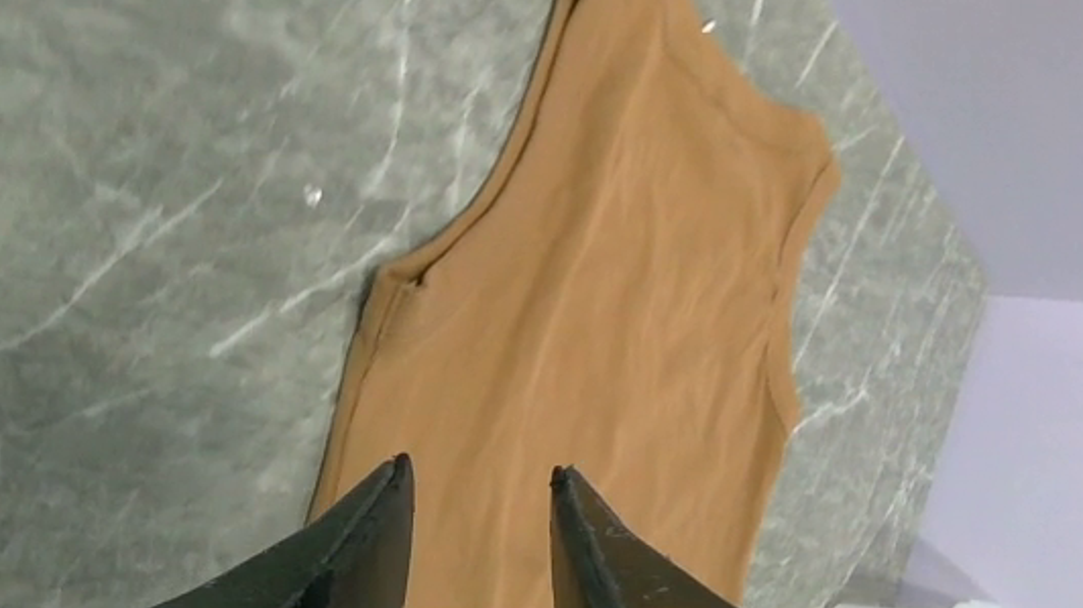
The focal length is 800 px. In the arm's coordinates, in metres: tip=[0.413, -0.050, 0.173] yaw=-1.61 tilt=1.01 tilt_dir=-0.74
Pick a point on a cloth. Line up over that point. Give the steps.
Cloth: pixel (593, 320)
Going straight down, the gripper lands at: (155, 380)
Offset right in the image ≈ 0.216 m
Offset up in the image ≈ 0.007 m
Image right, in the arm's axes = (cos(yaw), sin(yaw)) = (cos(-1.61), sin(-1.61)) = (-0.039, -0.999)
Image up, in the arm's axes = (-sin(yaw), cos(yaw)) = (0.999, -0.039)
Move = offset right * image right + offset up * image up = 0.216 * (-0.039, -0.999) + 0.007 * (0.999, -0.039) = (-0.001, -0.216) m
Goal = tip + move = (0.413, -0.050) + (-0.001, -0.216) = (0.412, -0.266) m
Distance to move = sqrt((-0.001)^2 + (-0.216)^2) = 0.216 m
Already lined up (within 0.02 m)? 0.216 >= 0.02, so no
